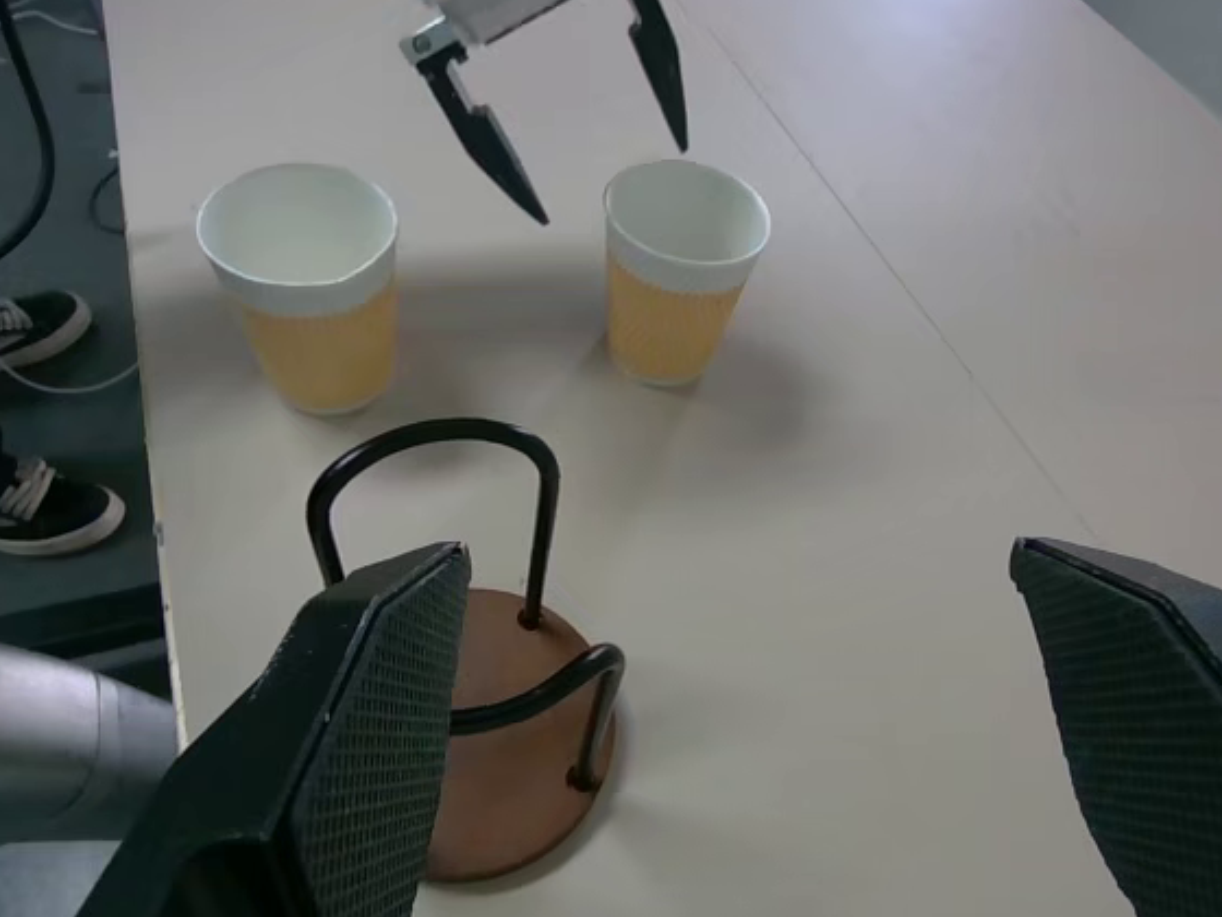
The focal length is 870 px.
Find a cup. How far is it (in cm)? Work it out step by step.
Pixel: (295, 236)
Edge pixels: (296, 164), (296, 407)
Apparent size = 407 - 164 = 243 px
Real size ≈ 10.0 cm
Distance from the camera = focal length * real size / apparent size = 870 * 10.0 / 243 = 35.8 cm
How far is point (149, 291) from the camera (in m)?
0.41
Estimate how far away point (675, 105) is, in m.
0.35
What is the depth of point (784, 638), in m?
0.35
